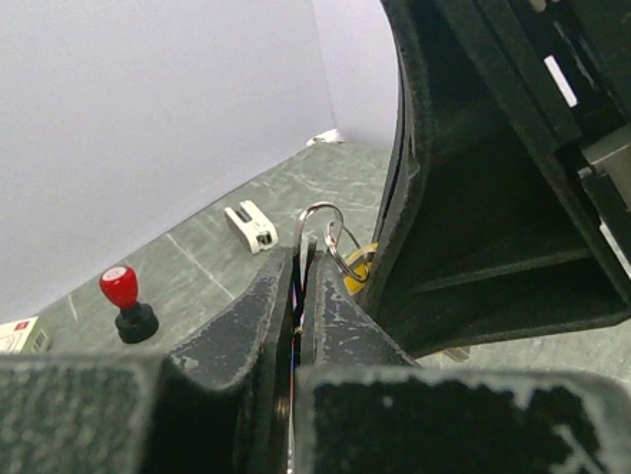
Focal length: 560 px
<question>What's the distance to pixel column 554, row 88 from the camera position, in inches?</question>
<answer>It's about 3.9 inches away.</answer>
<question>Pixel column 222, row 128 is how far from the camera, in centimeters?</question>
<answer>Roughly 84.3 centimeters.</answer>
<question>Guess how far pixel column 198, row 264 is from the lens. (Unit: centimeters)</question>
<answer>Looks like 69.5 centimeters.</answer>
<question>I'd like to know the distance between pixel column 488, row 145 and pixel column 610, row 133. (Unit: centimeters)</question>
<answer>2.4 centimeters or so.</answer>
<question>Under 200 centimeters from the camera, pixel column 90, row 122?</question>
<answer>yes</answer>
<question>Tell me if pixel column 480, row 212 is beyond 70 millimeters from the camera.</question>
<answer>yes</answer>
